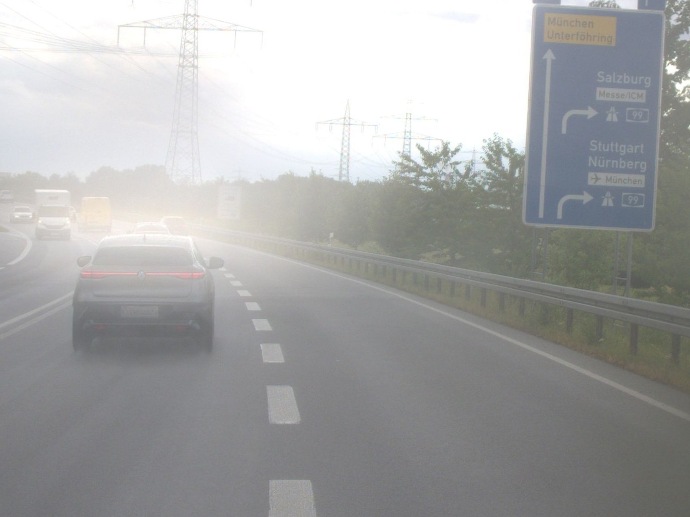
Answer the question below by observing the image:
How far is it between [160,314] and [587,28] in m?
17.1

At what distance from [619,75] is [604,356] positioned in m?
14.1

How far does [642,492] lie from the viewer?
9.57 metres

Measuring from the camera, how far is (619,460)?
10863 mm

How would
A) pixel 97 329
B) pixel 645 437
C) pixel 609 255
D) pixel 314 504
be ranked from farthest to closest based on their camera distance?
pixel 609 255 → pixel 97 329 → pixel 645 437 → pixel 314 504

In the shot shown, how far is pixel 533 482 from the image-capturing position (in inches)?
387

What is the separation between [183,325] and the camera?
18681mm

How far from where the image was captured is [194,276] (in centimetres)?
1872

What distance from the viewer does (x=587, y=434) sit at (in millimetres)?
12336

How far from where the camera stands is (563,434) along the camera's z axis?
12181 millimetres

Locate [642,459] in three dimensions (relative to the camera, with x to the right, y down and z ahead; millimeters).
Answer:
(2044, 1371, 10958)

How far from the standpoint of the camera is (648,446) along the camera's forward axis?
38.4 feet

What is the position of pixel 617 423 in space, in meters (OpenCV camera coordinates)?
(2.22, 1.33, 12.99)

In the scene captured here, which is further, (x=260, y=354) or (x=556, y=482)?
(x=260, y=354)

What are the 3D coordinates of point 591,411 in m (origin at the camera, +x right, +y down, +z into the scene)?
(2.15, 1.32, 13.89)

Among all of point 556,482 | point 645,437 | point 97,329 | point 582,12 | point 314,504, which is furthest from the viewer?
point 582,12

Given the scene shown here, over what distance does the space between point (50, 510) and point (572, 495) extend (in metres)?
3.04

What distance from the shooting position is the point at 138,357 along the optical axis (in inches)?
734

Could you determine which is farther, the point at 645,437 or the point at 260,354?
the point at 260,354

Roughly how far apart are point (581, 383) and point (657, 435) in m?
4.28

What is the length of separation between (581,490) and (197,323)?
9.58 metres

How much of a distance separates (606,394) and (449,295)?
2069cm

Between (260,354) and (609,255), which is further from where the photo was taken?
(609,255)
